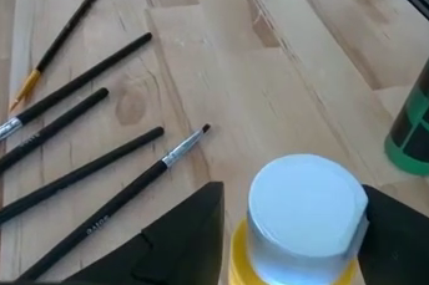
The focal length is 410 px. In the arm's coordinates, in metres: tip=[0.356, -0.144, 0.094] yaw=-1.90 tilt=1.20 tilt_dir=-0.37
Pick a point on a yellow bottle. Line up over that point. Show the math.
Yellow bottle: at (297, 254)
Going straight down, the gripper lands at: (290, 209)
Offset right in the picture ≈ -0.002 m
Offset up in the picture ≈ -0.024 m
Picture right, in the arm's axes = (cos(yaw), sin(yaw)) = (cos(-1.90), sin(-1.90)) = (-0.323, -0.946)
Picture up, in the arm's axes = (-sin(yaw), cos(yaw)) = (0.946, -0.323)
Move = offset right · picture right + offset up · picture up = -0.002 · (-0.323, -0.946) + (-0.024) · (0.946, -0.323) = (-0.022, 0.010) m
Target = tip + move = (0.356, -0.144) + (-0.022, 0.010) = (0.334, -0.134) m
Length of the move = √((-0.022)² + 0.010²) = 0.024 m
Lined up before the move (within 0.02 m)? 0.024 ≥ 0.02, so no
